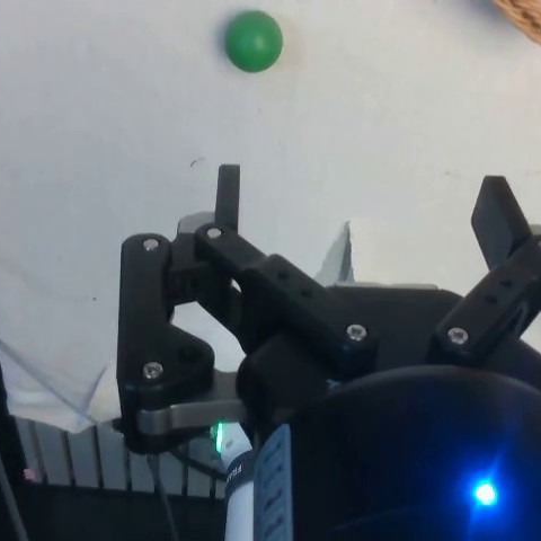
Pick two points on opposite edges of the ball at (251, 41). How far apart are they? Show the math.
Physical size ≈ 4.3 cm
Opposite edges: (231, 62), (274, 19)
Size in pixels = sqrt((274 - 231)^2 + (62 - 19)^2) = 61 px
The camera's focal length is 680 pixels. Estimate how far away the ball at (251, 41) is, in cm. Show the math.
Depth = focal length * physical size / size in pixels = 680 * 4.3 / 61 = 47.9 cm
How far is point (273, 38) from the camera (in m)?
0.500
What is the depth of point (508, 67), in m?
0.542
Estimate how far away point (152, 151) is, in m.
0.608
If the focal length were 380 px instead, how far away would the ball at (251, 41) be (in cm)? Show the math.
Depth = focal length * physical size / size in pixels = 380 * 4.3 / 61 = 26.8 cm
